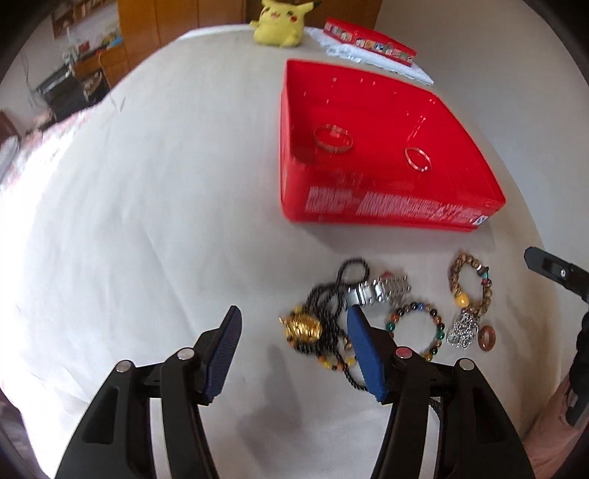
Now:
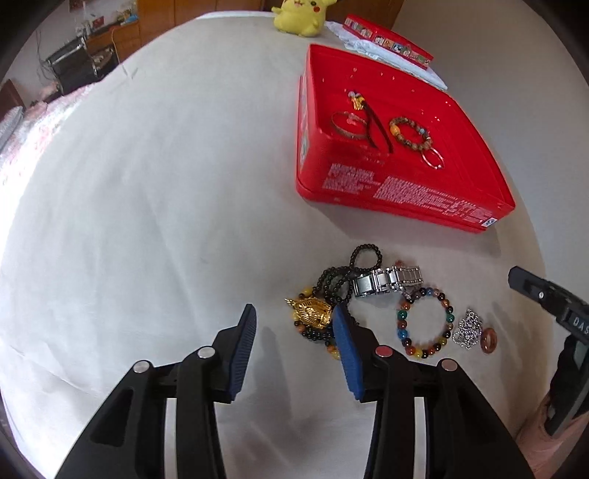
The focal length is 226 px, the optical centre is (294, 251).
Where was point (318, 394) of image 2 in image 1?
[314, 401]
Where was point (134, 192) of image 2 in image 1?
[133, 226]
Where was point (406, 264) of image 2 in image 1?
[394, 274]
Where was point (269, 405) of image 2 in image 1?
[269, 413]
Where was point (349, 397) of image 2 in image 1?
[344, 402]
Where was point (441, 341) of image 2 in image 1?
[437, 345]
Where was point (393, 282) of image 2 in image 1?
[379, 294]
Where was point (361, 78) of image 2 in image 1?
[342, 87]
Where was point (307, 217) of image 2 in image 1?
[294, 238]
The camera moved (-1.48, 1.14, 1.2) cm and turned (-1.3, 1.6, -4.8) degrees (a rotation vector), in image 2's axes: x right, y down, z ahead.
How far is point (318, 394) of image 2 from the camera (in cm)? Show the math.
Match in image 1: (314, 401)
Lens distortion: too large to triangulate
Depth ≈ 12.9 cm
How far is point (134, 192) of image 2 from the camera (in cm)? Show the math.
Match in image 1: (133, 226)
Lens distortion: too large to triangulate
Depth ≈ 15.6 cm
